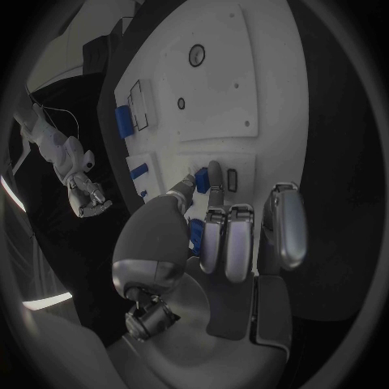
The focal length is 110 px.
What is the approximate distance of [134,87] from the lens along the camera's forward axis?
13.9cm

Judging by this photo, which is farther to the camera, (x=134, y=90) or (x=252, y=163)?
(x=134, y=90)

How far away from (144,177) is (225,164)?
0.210 m

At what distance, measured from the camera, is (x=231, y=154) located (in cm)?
11.5

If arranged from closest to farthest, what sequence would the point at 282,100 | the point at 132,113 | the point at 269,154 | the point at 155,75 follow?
the point at 282,100 → the point at 269,154 → the point at 155,75 → the point at 132,113

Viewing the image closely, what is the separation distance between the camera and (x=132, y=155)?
0.265 meters

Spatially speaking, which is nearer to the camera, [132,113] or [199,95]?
[199,95]

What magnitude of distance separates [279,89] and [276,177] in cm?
7.0

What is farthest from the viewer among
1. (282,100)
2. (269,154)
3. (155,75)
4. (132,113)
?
(132,113)

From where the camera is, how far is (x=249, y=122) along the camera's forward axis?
0.089 m

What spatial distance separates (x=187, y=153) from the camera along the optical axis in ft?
0.511

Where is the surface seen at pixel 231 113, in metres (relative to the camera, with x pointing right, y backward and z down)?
(0.035, -0.095, -0.064)

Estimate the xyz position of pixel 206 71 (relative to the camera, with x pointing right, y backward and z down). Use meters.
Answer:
(0.010, -0.088, -0.103)

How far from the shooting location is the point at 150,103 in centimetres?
15.2

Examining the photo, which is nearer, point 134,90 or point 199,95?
point 199,95

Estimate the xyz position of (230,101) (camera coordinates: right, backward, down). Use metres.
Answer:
(0.033, -0.090, -0.072)

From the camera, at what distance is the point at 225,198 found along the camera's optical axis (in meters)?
0.143

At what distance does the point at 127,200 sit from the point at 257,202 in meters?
0.658

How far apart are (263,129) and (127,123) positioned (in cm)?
26.2

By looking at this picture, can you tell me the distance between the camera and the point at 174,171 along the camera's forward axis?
7.76 inches

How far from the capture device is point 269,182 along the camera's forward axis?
10.6 centimetres

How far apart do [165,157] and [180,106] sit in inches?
3.43

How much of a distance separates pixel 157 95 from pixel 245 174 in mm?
165
